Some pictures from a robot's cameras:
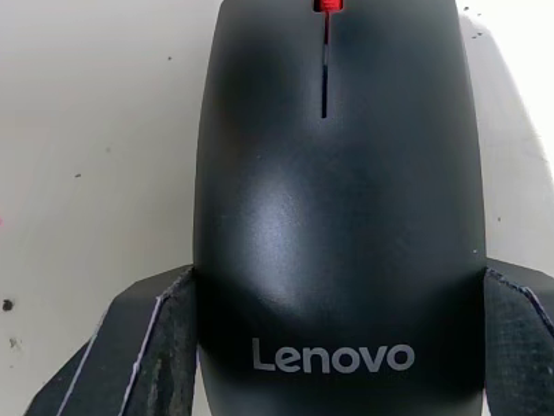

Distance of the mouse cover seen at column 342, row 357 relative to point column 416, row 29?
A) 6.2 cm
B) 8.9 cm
A) 6.2 cm
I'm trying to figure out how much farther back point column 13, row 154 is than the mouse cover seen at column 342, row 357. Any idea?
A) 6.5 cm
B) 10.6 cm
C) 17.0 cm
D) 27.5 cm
A) 6.5 cm
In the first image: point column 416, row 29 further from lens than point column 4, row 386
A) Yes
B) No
B) No
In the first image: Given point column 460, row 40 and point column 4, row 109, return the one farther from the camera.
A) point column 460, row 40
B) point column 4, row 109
B) point column 4, row 109
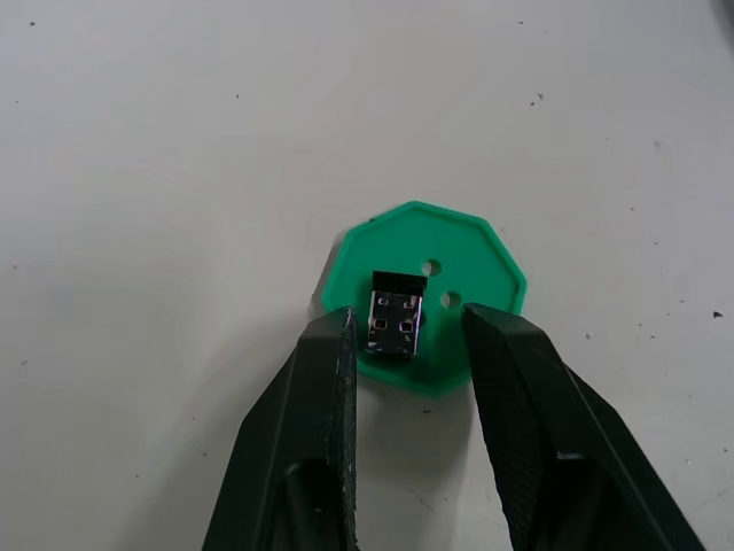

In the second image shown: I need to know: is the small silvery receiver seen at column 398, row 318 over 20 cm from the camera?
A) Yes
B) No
B) No
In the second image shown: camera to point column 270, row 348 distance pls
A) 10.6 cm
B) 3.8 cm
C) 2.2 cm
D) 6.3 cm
A) 10.6 cm
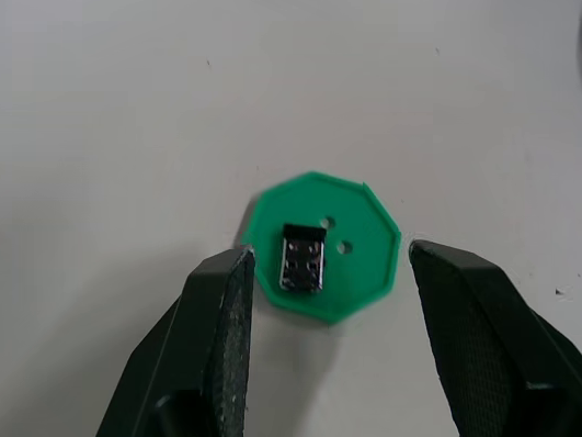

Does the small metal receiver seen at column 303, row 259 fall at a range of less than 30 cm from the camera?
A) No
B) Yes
B) Yes
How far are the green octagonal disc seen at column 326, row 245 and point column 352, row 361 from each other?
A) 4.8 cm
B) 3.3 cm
B) 3.3 cm
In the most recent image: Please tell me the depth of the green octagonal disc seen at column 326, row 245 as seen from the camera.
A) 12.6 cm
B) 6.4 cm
A) 12.6 cm
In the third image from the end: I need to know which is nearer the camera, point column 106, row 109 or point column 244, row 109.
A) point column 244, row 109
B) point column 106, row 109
A) point column 244, row 109
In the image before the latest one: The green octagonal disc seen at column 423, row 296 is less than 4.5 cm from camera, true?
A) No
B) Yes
A) No
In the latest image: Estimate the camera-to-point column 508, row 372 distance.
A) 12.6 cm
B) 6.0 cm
B) 6.0 cm
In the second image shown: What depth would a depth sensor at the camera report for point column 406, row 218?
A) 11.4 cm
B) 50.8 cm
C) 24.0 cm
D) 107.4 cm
A) 11.4 cm
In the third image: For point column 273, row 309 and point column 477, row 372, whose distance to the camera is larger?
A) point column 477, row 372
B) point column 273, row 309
B) point column 273, row 309
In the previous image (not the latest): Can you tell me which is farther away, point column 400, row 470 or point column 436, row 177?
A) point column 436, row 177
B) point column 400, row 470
A) point column 436, row 177
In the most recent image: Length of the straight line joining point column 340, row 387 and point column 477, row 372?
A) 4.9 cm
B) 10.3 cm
A) 4.9 cm
